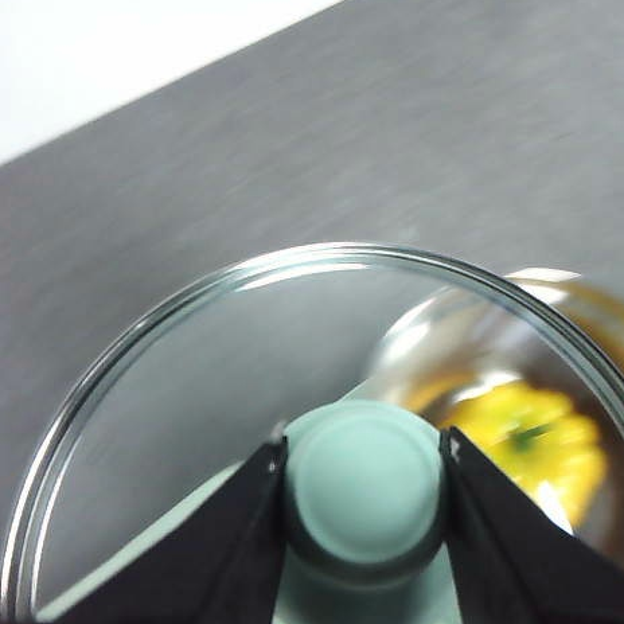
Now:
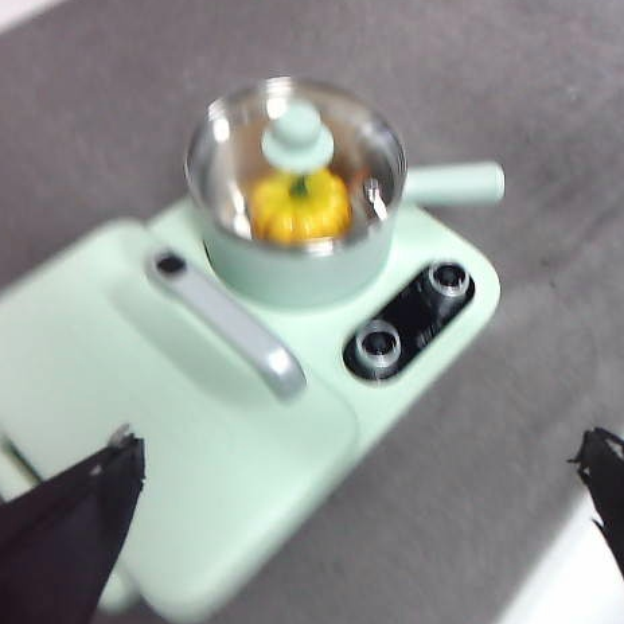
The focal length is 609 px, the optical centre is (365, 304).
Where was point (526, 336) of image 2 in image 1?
out of view
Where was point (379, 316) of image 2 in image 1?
out of view
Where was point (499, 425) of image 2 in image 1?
out of view
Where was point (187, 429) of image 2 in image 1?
out of view
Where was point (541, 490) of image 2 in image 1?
out of view
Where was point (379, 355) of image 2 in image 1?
out of view
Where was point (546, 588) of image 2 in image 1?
out of view
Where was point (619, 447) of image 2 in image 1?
on the gripper
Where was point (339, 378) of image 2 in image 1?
out of view
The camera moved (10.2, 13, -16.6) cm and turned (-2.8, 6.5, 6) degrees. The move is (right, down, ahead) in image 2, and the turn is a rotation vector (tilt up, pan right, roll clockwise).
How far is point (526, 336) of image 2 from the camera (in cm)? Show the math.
Same point in image 1: out of view, so can't triangulate
Depth by eye ≈ 54.5 cm
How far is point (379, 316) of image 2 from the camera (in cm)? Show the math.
Same point in image 1: out of view, so can't triangulate
Depth by eye ≈ 47.6 cm
